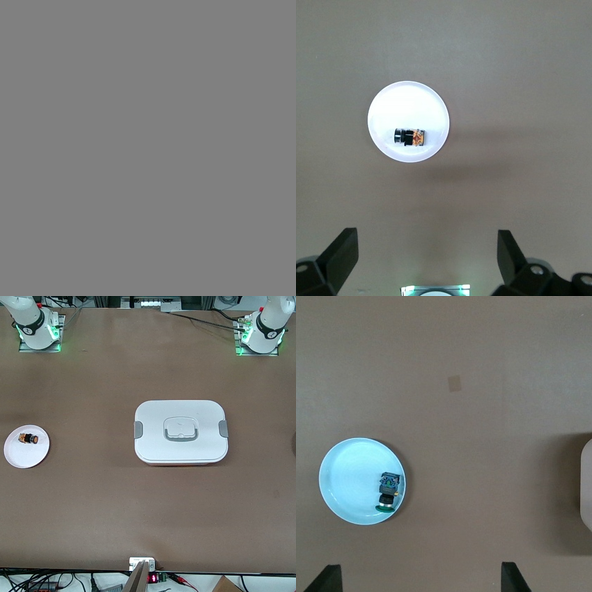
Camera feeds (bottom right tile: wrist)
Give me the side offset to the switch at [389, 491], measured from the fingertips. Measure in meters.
Left: 0.093 m.

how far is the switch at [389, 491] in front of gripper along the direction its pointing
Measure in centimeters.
37.7 cm.

